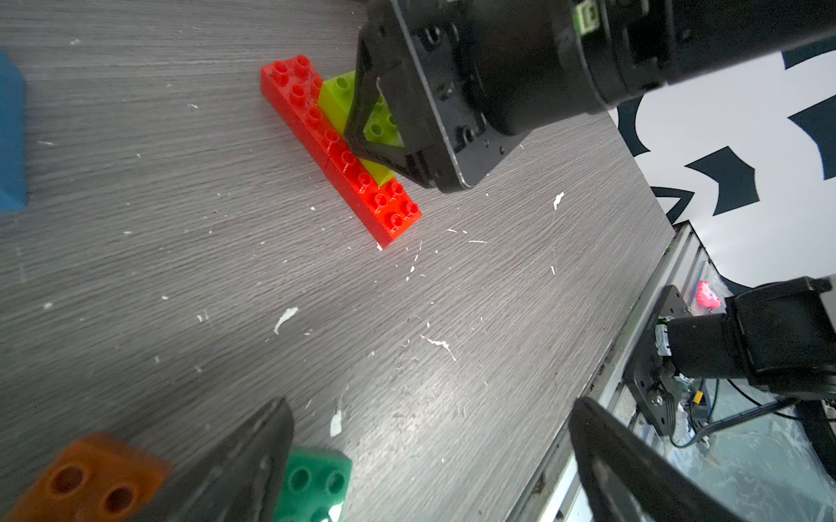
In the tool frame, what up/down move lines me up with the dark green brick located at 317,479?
down 5.6 cm
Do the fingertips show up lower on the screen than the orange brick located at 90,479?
no
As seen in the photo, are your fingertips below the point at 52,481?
no
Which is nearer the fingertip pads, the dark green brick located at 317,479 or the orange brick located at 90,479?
dark green brick
